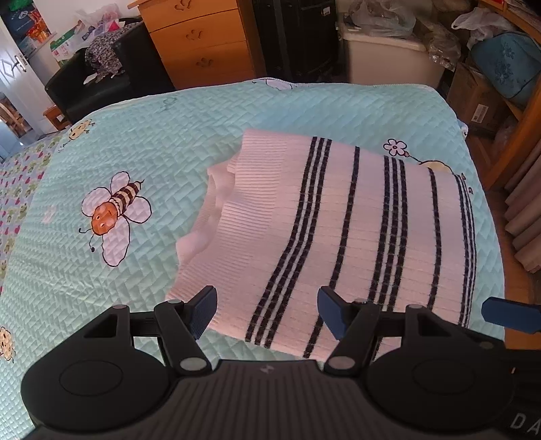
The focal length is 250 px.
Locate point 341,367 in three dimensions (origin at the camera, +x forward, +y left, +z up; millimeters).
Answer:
(57, -20, -37)

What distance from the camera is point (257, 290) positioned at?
0.221 meters

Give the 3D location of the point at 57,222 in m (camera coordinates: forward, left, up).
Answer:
(0.344, 0.385, 0.009)

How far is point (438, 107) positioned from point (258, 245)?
15.14 inches

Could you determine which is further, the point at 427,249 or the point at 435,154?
the point at 435,154

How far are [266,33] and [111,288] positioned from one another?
1271 mm

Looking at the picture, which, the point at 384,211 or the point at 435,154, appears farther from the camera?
the point at 435,154

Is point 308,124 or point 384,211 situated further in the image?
point 308,124

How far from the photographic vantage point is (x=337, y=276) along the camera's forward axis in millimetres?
203

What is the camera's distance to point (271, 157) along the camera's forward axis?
0.288 meters

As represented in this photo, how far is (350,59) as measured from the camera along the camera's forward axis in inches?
38.90

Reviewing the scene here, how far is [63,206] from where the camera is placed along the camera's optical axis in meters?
0.358

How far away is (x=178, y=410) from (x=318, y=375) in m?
0.035

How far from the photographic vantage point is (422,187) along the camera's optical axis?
0.716 feet

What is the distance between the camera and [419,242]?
7.50 inches

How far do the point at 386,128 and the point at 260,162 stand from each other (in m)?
0.191

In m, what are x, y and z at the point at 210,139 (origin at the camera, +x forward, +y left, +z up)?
(0.348, 0.084, 0.130)

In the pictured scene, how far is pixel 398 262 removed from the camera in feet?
0.619

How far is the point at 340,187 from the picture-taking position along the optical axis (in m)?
0.239

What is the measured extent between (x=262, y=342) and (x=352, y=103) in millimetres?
356

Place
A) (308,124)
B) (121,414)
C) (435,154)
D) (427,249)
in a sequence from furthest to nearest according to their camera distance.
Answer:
1. (308,124)
2. (435,154)
3. (427,249)
4. (121,414)

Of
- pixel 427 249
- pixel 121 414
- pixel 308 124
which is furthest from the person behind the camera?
pixel 308 124

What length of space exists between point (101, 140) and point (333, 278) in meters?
0.519
